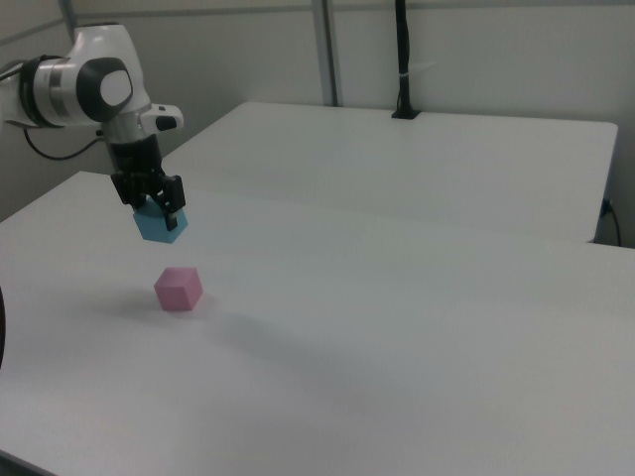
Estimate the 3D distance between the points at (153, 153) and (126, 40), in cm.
18.3
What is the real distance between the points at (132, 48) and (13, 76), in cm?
17.8
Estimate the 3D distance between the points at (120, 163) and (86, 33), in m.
0.212
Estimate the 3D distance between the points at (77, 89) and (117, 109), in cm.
6.6
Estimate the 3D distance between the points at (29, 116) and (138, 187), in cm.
22.5
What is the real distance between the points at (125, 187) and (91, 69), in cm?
27.9
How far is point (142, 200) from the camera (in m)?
1.096
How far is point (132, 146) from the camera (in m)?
0.994
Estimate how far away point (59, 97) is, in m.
0.847
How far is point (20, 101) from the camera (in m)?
0.865
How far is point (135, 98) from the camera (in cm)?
95.4
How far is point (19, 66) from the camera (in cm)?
88.2
